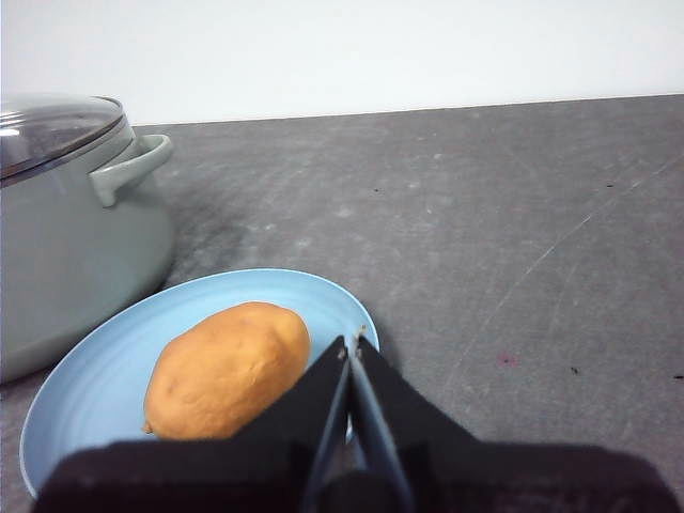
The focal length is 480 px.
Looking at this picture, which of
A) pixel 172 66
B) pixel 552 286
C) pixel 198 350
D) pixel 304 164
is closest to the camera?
pixel 198 350

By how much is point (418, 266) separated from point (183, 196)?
0.326 metres

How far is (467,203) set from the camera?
0.458 metres

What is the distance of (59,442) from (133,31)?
0.720 metres

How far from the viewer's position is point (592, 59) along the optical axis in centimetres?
63.9

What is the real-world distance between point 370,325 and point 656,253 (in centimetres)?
22.0

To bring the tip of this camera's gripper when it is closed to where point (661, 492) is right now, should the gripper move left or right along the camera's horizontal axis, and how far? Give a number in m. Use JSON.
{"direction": "right", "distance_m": 0.035}

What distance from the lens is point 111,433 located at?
27.2 cm

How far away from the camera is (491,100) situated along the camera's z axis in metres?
0.703

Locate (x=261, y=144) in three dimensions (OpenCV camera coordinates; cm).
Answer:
(-12.8, -15.9, 69.4)

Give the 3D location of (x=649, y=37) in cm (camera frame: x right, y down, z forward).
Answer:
(37.7, -27.5, 60.9)

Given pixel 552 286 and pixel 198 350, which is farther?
pixel 552 286

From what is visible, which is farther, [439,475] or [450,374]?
[450,374]

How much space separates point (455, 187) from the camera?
491mm

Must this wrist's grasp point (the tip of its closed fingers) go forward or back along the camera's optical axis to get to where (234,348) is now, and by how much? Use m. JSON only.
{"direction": "forward", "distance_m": 0.108}

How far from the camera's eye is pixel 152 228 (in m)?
0.362

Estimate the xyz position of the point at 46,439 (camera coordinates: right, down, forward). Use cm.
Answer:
(-16.4, 10.0, 26.0)

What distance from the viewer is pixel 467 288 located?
34.9 centimetres

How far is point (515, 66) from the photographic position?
669 millimetres

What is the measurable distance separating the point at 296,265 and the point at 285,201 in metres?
0.131

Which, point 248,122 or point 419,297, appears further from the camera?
point 248,122

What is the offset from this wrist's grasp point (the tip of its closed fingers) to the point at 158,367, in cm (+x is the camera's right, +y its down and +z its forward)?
(-9.8, 3.2, 11.4)

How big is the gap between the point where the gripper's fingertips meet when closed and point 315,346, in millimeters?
183

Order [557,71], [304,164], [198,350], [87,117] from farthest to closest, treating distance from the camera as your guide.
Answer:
[557,71] > [304,164] > [87,117] > [198,350]

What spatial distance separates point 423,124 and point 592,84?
232 millimetres

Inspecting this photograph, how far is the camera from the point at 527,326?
0.307 meters

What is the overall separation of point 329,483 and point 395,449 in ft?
0.041
